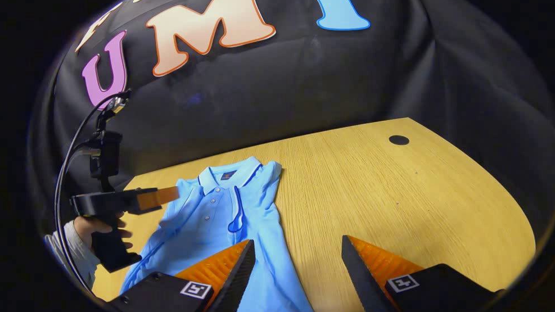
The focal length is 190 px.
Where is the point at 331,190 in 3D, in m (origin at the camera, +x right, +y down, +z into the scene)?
(0.096, 0.070, 0.305)

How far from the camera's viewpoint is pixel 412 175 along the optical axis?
0.275 metres

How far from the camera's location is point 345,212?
254mm

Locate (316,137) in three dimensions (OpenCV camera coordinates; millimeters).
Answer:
(109, -60, 497)

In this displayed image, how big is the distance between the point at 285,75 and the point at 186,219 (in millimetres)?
453

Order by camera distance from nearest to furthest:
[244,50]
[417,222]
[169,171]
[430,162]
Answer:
1. [417,222]
2. [430,162]
3. [244,50]
4. [169,171]

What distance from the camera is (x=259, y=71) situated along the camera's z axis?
42.2 cm

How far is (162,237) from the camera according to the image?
0.265 metres

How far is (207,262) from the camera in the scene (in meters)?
0.096

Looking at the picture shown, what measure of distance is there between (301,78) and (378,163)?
313mm

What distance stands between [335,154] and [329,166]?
0.048m

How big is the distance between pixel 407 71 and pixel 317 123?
0.401 meters

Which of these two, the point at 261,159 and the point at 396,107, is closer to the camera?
the point at 261,159

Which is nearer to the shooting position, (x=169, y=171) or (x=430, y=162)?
(x=430, y=162)

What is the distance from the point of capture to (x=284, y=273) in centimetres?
18.2

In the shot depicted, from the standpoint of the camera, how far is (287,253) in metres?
0.209

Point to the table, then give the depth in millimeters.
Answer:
(413, 194), 236 millimeters

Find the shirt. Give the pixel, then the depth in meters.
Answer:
(216, 211), 0.321 meters

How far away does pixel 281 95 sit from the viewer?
0.463m
